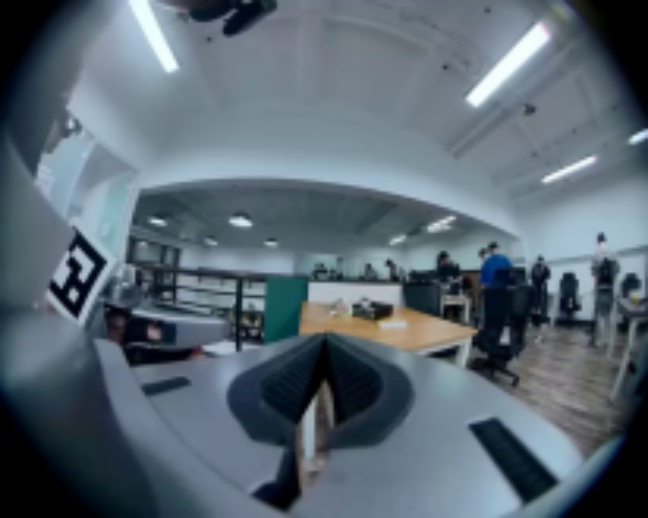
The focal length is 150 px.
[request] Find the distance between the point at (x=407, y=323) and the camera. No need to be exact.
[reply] 0.9 metres.
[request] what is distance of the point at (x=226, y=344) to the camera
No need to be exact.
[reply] 1.5 metres.
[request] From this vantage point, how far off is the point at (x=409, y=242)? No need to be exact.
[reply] 6.1 metres.
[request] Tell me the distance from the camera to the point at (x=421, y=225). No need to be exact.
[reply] 5.0 metres.
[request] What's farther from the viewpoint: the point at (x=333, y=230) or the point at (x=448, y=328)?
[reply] The point at (x=333, y=230).
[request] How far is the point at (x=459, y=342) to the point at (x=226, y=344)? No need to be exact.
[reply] 2.2 metres.
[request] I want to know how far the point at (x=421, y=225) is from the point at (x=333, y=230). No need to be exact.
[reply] 3.3 metres.
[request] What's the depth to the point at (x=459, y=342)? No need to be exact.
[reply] 0.6 metres.
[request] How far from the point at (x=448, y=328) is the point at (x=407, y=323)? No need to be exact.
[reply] 0.3 metres.
